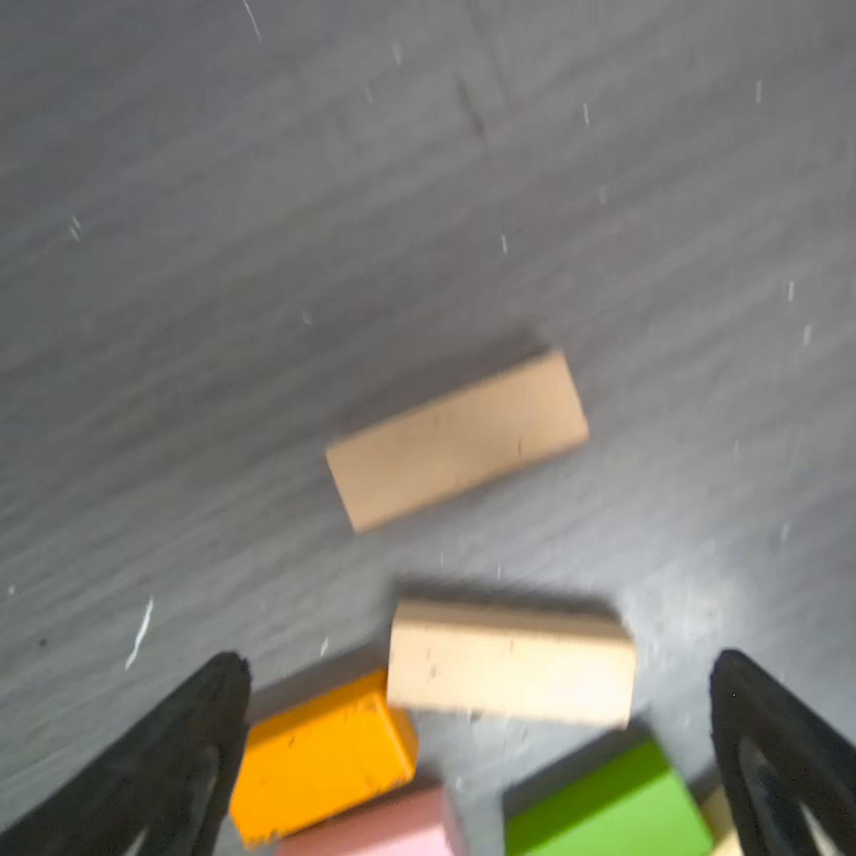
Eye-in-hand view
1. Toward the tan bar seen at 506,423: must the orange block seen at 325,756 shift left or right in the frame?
Right.
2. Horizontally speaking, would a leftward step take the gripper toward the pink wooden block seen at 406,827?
Yes.
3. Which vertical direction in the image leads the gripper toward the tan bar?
Up.
